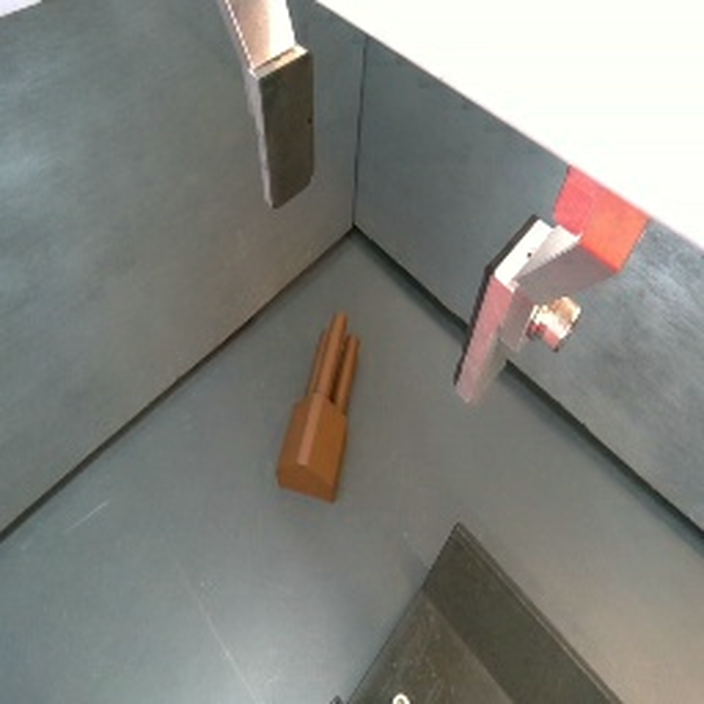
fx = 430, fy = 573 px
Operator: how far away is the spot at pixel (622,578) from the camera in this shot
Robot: 27.0 centimeters
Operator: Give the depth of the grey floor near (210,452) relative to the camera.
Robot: 31.2 centimeters
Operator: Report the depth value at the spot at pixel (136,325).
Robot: 31.4 centimeters
